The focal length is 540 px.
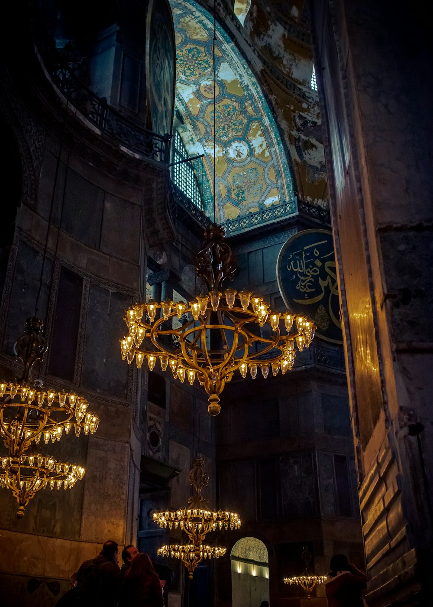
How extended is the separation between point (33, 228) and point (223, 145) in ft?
30.1

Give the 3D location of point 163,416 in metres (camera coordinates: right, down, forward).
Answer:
(-1.10, 2.30, 11.16)

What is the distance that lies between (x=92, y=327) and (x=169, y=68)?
4.75 metres

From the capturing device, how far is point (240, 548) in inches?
495

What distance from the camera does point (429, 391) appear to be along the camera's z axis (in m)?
1.95

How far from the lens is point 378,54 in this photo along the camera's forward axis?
2.76 m

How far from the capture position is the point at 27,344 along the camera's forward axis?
5.49 meters

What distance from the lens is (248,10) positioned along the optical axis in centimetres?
1452

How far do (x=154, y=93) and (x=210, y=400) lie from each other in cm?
548

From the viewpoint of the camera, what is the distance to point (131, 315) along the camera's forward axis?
539cm

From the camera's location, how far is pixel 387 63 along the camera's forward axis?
2725 mm

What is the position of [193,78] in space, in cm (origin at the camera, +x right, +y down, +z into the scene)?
(-60, -590, 1433)

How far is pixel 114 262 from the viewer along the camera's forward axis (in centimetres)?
836

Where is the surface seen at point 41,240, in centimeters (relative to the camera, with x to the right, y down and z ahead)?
(-237, -85, 738)

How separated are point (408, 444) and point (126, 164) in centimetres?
770

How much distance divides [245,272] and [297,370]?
3219mm

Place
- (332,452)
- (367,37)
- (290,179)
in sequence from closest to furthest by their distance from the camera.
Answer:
(367,37)
(332,452)
(290,179)

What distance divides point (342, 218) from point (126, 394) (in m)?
5.02

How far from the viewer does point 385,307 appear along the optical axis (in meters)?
2.15

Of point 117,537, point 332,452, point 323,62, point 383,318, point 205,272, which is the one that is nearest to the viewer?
point 383,318

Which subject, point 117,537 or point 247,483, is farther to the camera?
point 247,483

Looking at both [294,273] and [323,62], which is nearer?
[323,62]

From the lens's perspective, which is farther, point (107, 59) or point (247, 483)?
point (247, 483)
